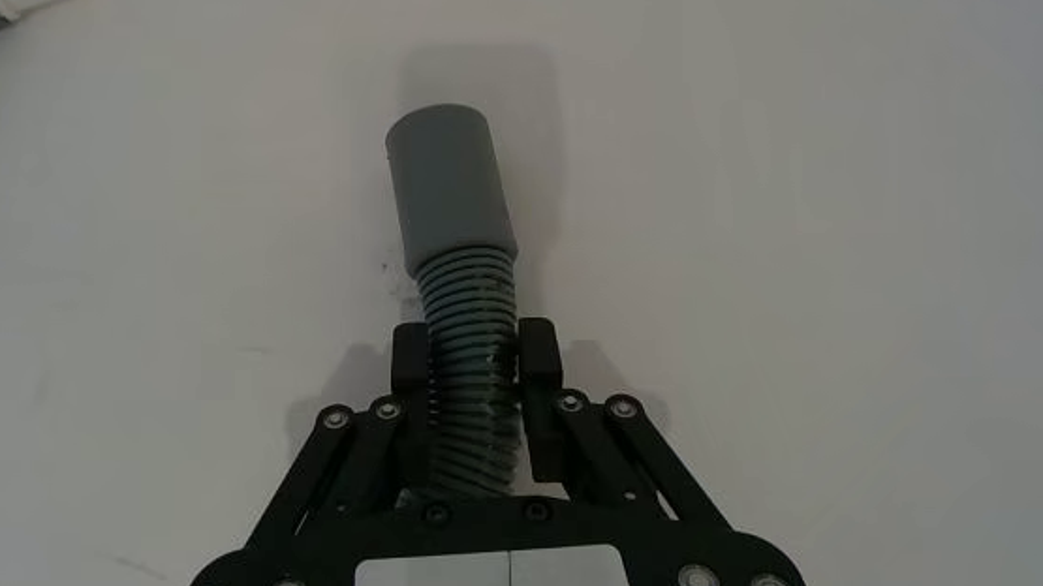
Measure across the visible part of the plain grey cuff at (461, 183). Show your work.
True size ~ 2.5 cm
Endpoints: (395, 195), (498, 177)
Size in the image = sqrt((498 - 395)**2 + (195 - 177)**2) = 105 px
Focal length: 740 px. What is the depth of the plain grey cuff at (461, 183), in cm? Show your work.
Distance = focal length * true size / size in the image = 740 * 2.5 / 105 = 17.6 cm
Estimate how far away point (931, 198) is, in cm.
18.4
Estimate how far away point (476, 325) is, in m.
0.162
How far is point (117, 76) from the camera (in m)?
0.222
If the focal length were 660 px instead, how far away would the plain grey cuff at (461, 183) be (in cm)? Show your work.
Distance = focal length * true size / size in the image = 660 * 2.5 / 105 = 15.7 cm
